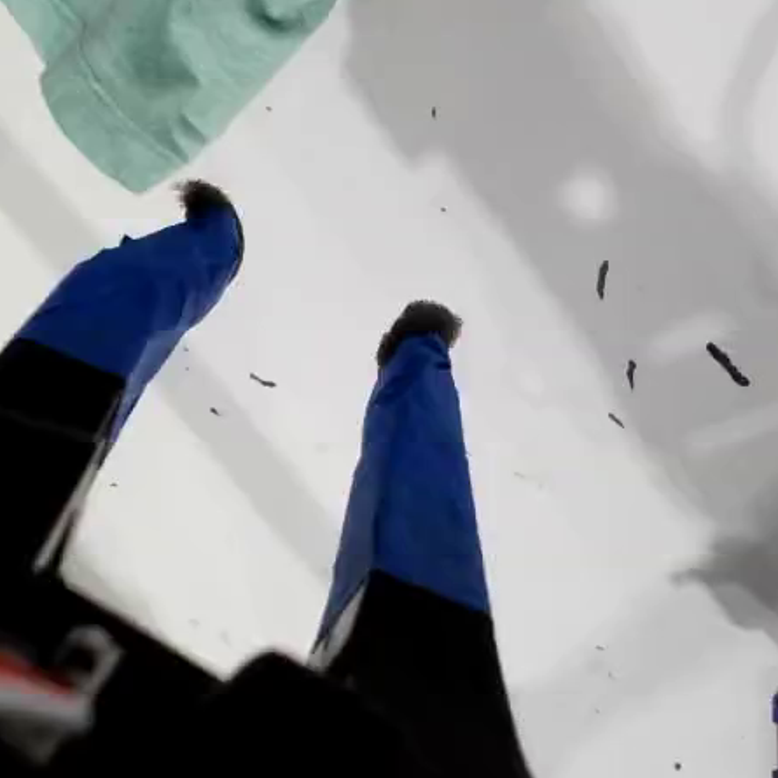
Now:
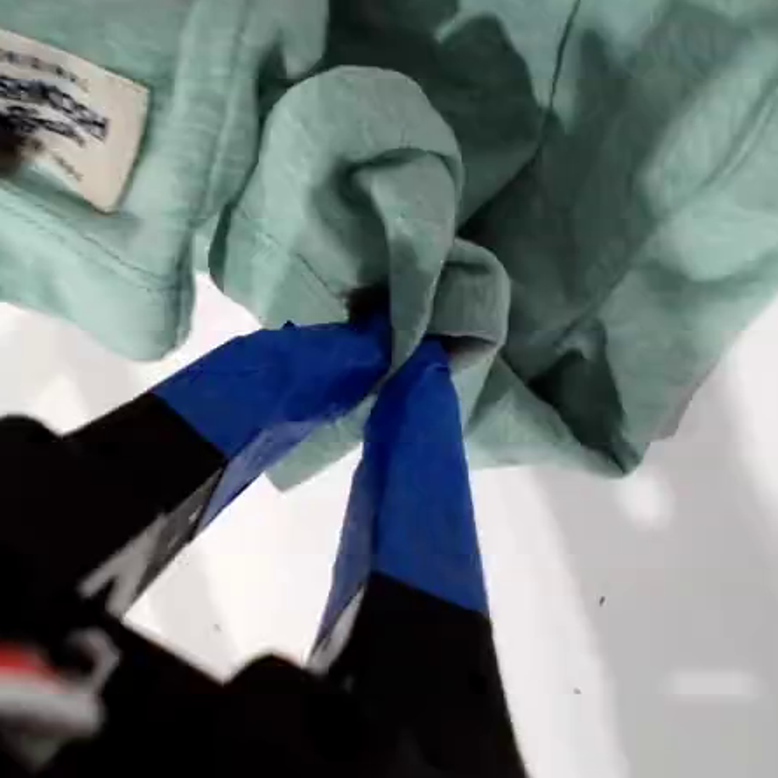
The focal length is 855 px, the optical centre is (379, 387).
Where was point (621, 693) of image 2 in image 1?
[486, 89]
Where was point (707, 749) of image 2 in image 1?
[577, 97]
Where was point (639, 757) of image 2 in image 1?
[524, 150]
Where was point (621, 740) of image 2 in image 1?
[503, 141]
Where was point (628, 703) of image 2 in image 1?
[496, 96]
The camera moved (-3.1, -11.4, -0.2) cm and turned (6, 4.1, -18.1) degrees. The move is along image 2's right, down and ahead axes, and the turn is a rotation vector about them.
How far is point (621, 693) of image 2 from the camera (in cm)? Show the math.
Same point in image 1: (486, 89)
Lens distortion: small
With the camera's turn undone = (486, 89) rotated by (-6, -4.1, 18.1) degrees = (493, 223)
Disparity in y = 223 - 693 = -470 px
Pixels from centre = 223 - 387 = -164 px
Depth = (focal length × move down - pixels from centre × move ahead) / disparity = (855 × (-11.4) - (-164) × (-0.2)) / (-470) = (-9747 - 32.8) / (-470) = -9779.8 / (-470) = 20.8 cm
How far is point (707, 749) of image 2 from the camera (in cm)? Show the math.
Same point in image 1: (577, 97)
Lens distortion: small
With the camera's turn undone = (577, 97) rotated by (-6, -4.1, 18.1) degrees = (573, 259)
Disparity in y = 259 - 749 = -490 px
Pixels from centre = 259 - 387 = -128 px
Depth = (focal length × move down - pixels from centre × move ahead) / disparity = (855 × (-11.4) - (-128) × (-0.2)) / (-490) = (-9747 - 25.6) / (-490) = -9772.6 / (-490) = 19.9 cm
